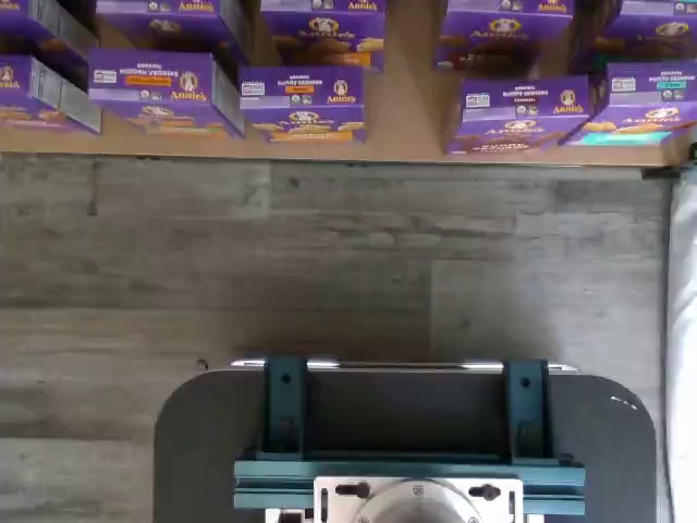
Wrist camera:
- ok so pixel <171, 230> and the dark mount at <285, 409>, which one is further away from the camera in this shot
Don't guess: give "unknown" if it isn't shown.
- pixel <171, 230>
